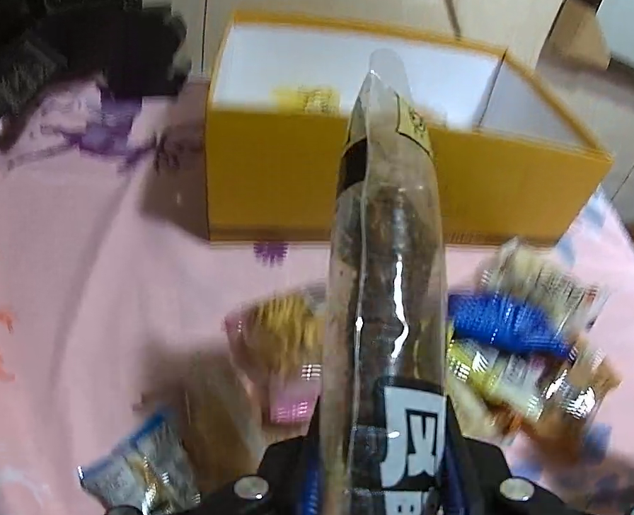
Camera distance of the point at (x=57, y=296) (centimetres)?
28.3 centimetres
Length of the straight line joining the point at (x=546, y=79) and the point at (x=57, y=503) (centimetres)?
75.1 centimetres
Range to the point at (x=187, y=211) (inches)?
14.0 inches
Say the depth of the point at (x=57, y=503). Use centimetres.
18.7 centimetres
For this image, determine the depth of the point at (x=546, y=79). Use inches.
22.2 inches
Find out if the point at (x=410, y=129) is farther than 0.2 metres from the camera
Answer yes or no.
no
